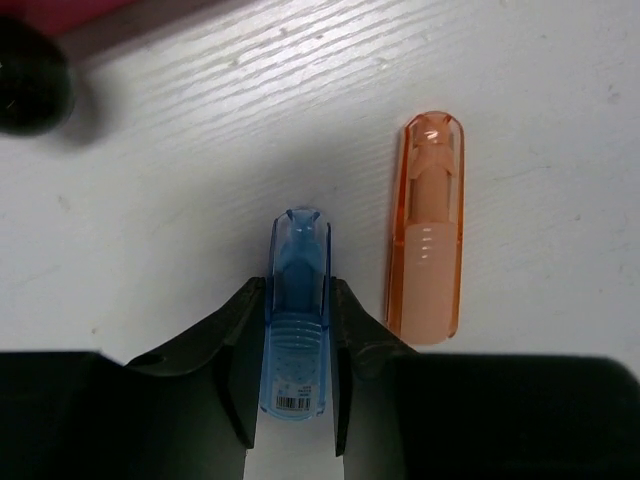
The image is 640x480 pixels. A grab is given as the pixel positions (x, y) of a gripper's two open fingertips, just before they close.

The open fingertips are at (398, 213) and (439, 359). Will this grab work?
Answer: No

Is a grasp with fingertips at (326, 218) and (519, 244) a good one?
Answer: Yes

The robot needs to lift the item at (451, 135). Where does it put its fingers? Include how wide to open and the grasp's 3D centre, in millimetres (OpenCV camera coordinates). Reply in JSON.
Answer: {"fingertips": [[361, 230], [487, 229]], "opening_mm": 48, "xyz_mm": [42, -5, 146]}

